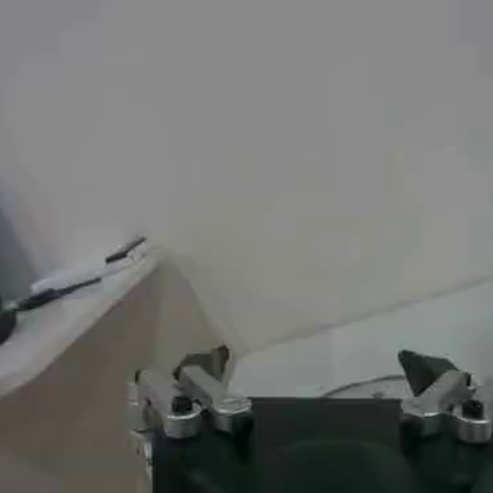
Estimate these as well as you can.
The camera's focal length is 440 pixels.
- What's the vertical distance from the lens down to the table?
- About 316 millimetres.
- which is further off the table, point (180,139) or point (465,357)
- Point (180,139).
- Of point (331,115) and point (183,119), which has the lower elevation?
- Point (331,115).
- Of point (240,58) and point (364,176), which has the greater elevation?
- Point (240,58).
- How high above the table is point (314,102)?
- About 326 millimetres.
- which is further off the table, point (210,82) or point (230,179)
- Point (210,82).
